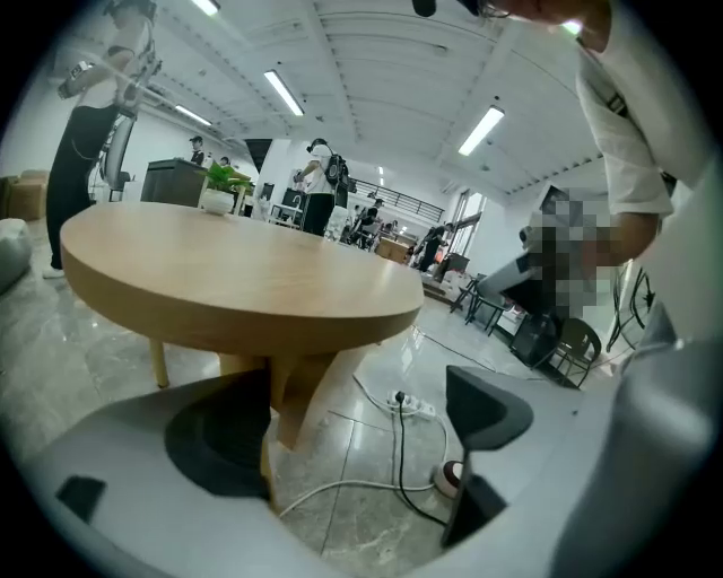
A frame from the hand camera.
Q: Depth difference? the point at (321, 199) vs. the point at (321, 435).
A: 1.49 metres
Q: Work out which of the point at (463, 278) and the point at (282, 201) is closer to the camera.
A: The point at (463, 278)
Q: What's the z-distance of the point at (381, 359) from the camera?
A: 0.80 metres
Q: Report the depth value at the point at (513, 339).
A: 1.71 metres
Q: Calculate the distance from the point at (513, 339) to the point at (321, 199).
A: 2.99 metres
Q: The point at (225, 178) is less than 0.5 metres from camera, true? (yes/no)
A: Yes
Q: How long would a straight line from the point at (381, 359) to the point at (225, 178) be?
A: 0.87 metres
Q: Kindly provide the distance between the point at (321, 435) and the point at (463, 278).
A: 3.59 metres
